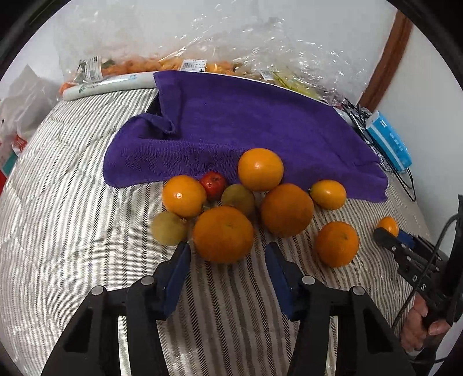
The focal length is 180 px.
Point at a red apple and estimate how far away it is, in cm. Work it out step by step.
Position in the image: (214, 183)
Edge pixels: (208, 172), (220, 197)
Span in pixels = √((220 - 208)² + (197 - 172)²) = 28 px
True span ≈ 2.3 cm
Distance = focal length · true span / span in pixels = 180 · 2.3 / 28 = 14.8 cm
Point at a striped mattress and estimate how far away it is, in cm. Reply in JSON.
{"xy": [220, 338], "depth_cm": 9.3}
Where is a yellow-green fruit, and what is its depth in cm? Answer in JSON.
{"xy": [169, 229], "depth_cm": 11.6}
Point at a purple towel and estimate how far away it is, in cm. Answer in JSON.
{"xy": [205, 119], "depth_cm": 21.2}
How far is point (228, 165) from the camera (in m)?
0.15
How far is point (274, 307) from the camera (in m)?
0.11
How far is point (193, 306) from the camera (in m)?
0.10
